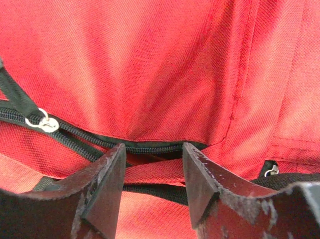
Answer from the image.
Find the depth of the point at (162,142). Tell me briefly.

The camera is separated from the point at (162,142) by 14.5cm.

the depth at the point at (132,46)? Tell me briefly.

From the lens, the point at (132,46) is about 13.9cm away.

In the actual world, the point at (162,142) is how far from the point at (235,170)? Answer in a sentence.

The real-world distance between the point at (162,142) and the point at (235,170) is approximately 5.6cm.

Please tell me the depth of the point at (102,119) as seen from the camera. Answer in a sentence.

By my estimate, the point at (102,119) is 14.5cm from the camera.

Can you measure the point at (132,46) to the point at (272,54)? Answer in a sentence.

Measured in 3D, the distance from the point at (132,46) to the point at (272,54) is 9.2cm.

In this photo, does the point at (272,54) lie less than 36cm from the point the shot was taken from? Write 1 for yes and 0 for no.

1

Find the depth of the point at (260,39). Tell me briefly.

The point at (260,39) is at a depth of 13.9cm.

